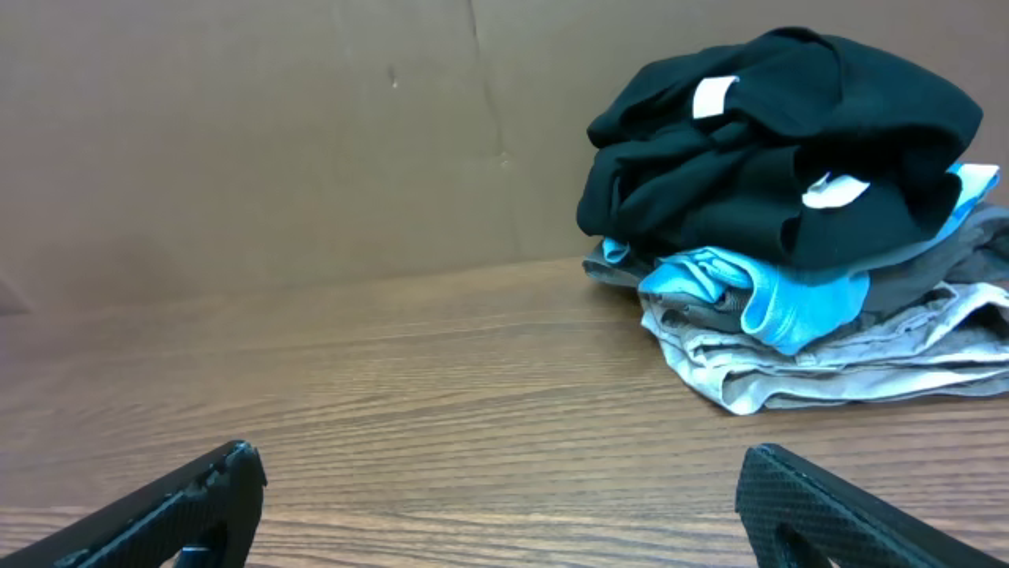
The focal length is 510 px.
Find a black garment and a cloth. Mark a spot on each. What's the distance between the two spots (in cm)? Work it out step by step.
Black garment: pixel (839, 109), depth ≈ 31.7 cm
Cloth: pixel (934, 349), depth ≈ 32.1 cm
Difference across the image ≈ 16.3 cm
Depth difference = 32.1 − 31.7 = 0.4 cm
Distance = √(difference across the image² + depth difference²) = √(16.3² + 0.4²) = 16.3 cm
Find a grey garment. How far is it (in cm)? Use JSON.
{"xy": [968, 259], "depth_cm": 34.8}
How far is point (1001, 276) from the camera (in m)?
0.35
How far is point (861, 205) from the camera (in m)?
0.30
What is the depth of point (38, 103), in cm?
63.4
